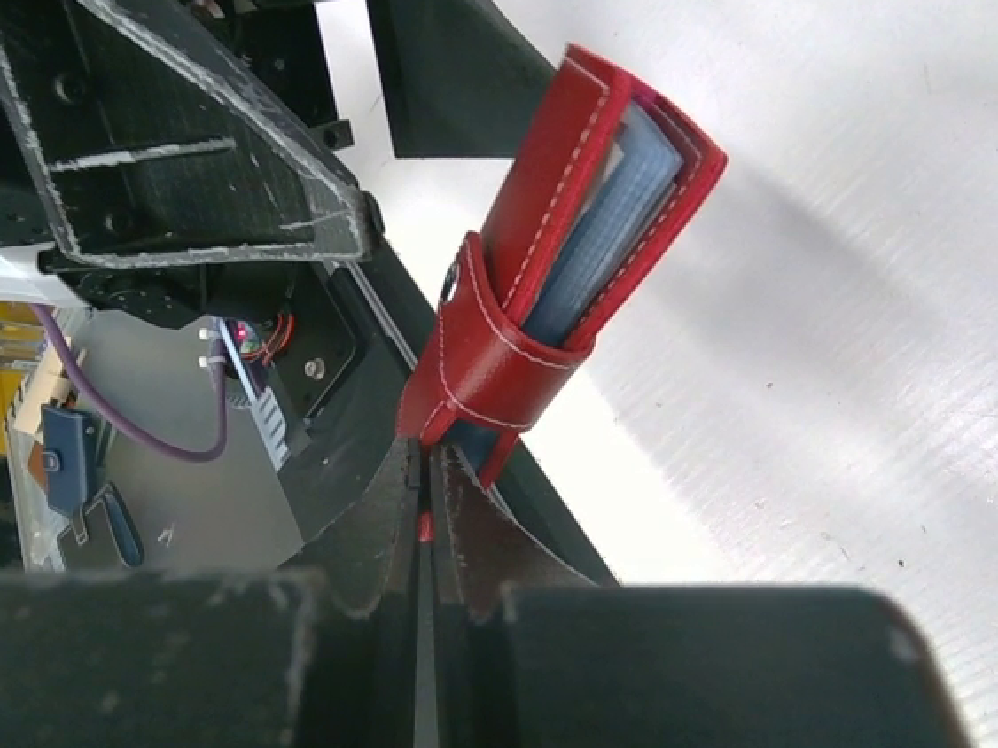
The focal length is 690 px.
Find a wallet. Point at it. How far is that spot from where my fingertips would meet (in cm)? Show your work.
Where the fingertips would meet: at (428, 450), depth ≈ 14.9 cm
Wallet: at (612, 174), depth ≈ 11.3 cm
Ahead = object depth - fingertip depth = 11.3 - 14.9 = -3.6 cm
Right of the fingertips ≈ 3.0 cm
Down from the fingertips ≈ -4.9 cm
Total distance = √(ahead² + right² + down²) = √((-3.6)² + 3.0² + (-4.9)²) = 6.8 cm
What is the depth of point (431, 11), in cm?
19.6
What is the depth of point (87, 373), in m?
0.697
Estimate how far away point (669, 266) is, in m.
0.292
